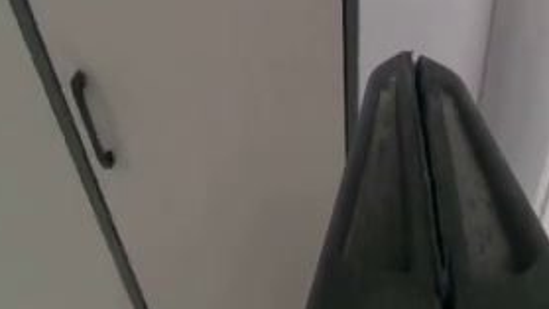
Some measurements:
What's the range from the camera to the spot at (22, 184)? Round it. About 0.66 m.
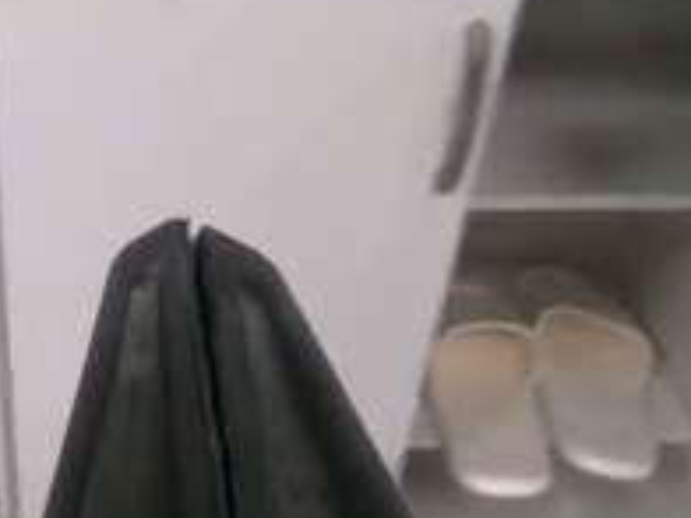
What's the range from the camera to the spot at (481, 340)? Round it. About 0.89 m.
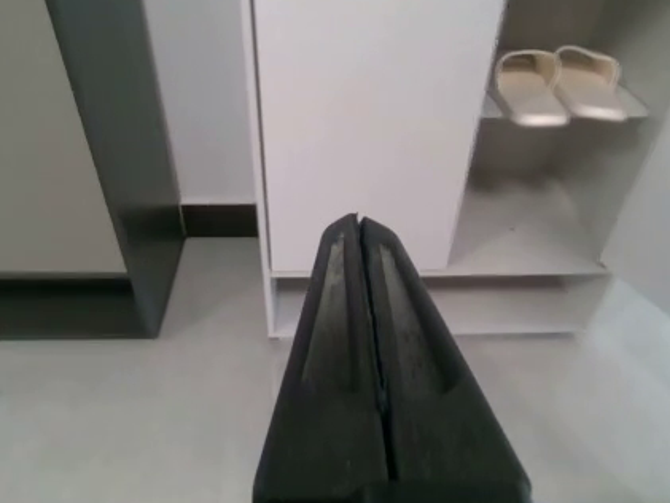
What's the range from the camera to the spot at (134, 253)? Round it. About 0.71 m.
